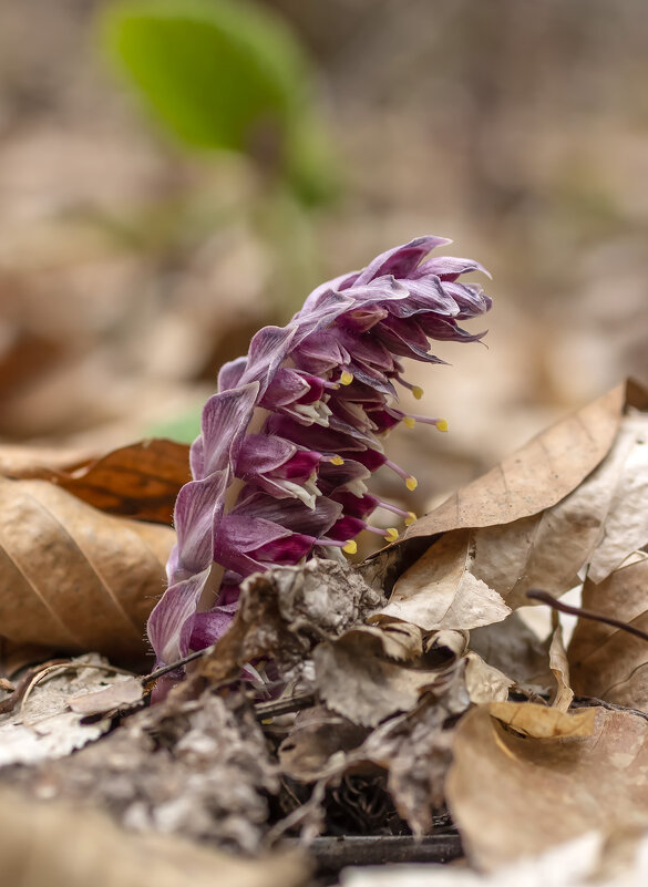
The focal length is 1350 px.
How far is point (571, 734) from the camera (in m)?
0.197
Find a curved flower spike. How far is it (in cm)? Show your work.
Position in the image: (305, 433)
Edges: (155, 649), (444, 240)
Size in pixels = √((444 − 155)² + (649 − 240)²) = 501 px
Actual size ≈ 7.8 cm
Distance = focal length × actual size / size in pixels = 1350 × 7.8 / 501 = 21.0 cm
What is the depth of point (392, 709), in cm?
18.6
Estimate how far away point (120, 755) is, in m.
0.175
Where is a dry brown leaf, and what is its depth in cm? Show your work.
Position in the image: (535, 468)
Edges: (404, 537), (646, 398)
Size in pixels = √((646 − 404)² + (537 − 398)²) = 279 px
Actual size ≈ 4.9 cm
Distance = focal length × actual size / size in pixels = 1350 × 4.9 / 279 = 23.7 cm
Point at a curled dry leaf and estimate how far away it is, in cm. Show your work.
Position in the image: (290, 616)
Edges: (195, 671), (361, 578)
Size in pixels = √((361 − 195)² + (671 − 578)²) = 190 px
Actual size ≈ 2.7 cm
Distance = focal length × actual size / size in pixels = 1350 × 2.7 / 190 = 19.2 cm
